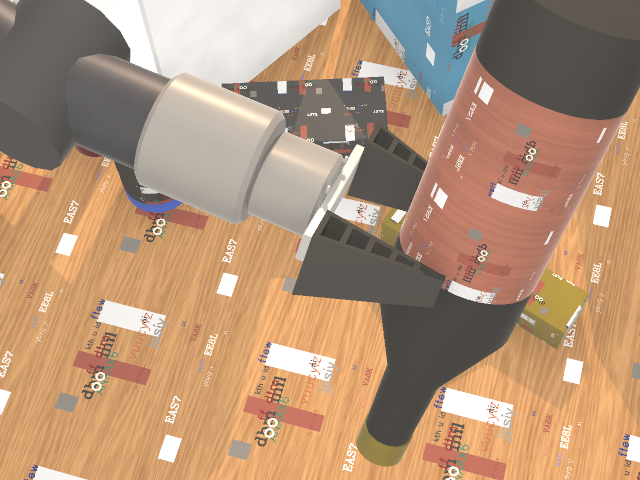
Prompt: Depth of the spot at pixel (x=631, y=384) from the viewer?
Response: 89.4 cm

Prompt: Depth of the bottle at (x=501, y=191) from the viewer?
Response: 49.6 cm

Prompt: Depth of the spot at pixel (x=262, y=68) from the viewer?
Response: 104.4 cm

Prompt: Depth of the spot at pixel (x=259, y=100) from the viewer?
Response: 94.4 cm

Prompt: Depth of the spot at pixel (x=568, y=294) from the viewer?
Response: 89.1 cm

